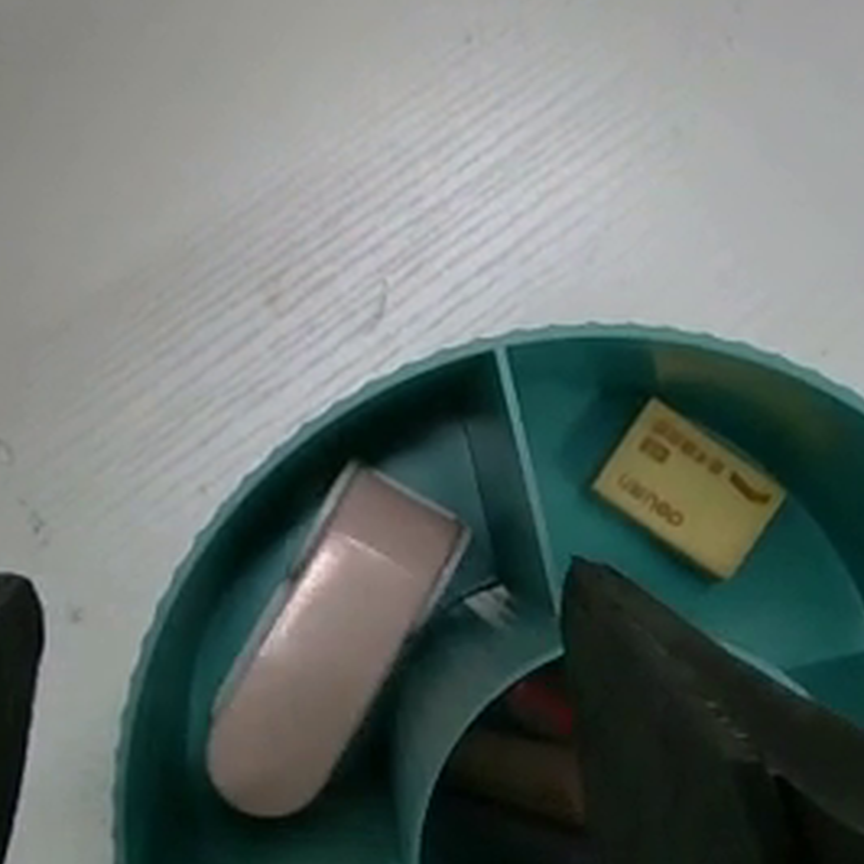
Taking the small tan block and the pink-capped highlighter at their real sizes, the bigger is the pink-capped highlighter.
To fit around the small tan block, the fingers should spread 2.2cm.
The span of the pink-capped highlighter from edge to edge is 2.3cm.
The direct distance between the pink-capped highlighter @ (362, 586) and the small tan block @ (673, 479) works out to 6.5cm.
